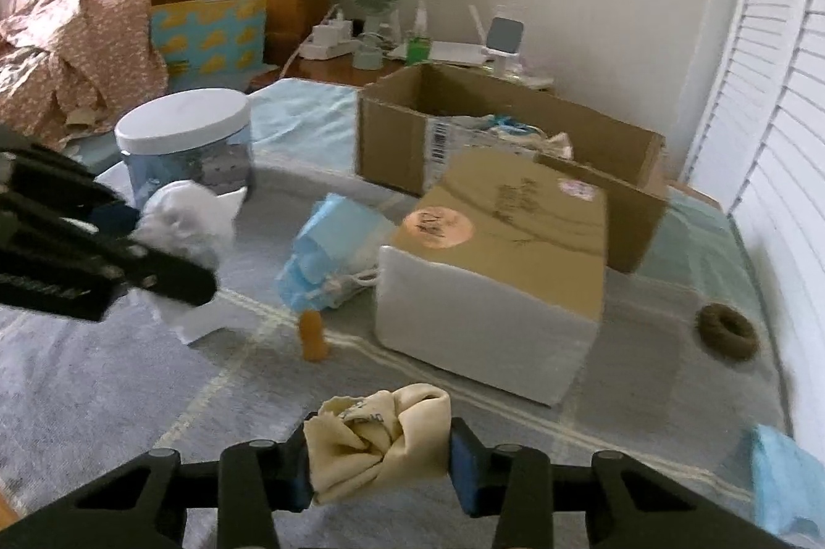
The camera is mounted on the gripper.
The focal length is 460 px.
If the arm must approach the brown scrunchie from the side without crossing over the blue face mask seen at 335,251 in the image, should it come from the right or left?
right
Compared with panning right, does panning the camera left carry less or more chance of the brown scrunchie blocking the middle of the view?
less
Suppose the brown scrunchie exactly fills one box and the cardboard box seen at 493,273 exactly fills another. Which box holds the brown scrunchie, the smaller box or the bigger box?
the smaller box
